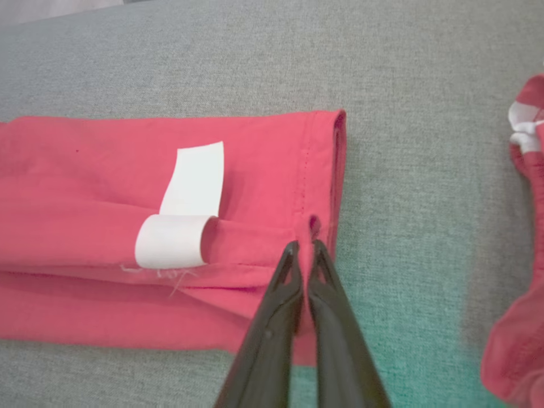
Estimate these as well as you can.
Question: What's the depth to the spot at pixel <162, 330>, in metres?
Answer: 0.125

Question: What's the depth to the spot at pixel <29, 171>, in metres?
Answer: 0.170

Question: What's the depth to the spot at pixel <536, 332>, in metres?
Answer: 0.074

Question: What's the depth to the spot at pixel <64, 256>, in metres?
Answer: 0.126

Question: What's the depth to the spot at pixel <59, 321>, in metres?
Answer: 0.137

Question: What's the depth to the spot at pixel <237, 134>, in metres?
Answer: 0.152

